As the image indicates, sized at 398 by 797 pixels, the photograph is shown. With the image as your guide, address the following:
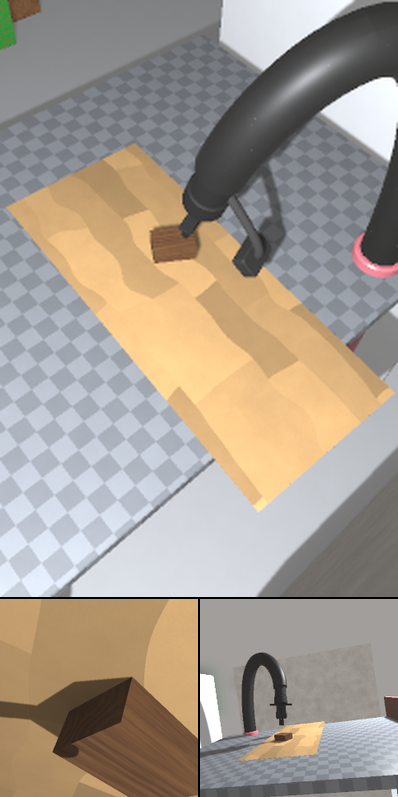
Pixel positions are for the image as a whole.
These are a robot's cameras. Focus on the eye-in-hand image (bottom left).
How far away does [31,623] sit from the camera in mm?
123

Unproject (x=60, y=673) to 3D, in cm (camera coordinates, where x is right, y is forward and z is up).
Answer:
(-1.8, 14.1, 1.2)

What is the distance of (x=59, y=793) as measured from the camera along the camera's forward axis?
26.2cm

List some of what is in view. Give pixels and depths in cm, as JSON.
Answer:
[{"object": "block", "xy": [135, 746], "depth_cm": 12.4}]

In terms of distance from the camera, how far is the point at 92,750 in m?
0.135

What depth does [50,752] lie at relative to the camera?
20.5 centimetres

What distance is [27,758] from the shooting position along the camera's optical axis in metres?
0.221

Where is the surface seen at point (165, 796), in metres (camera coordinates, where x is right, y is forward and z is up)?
(0.038, 0.156, -0.058)

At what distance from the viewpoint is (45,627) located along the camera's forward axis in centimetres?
12.3

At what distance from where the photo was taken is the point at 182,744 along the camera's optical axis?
0.455 ft

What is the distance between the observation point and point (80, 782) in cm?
23.4
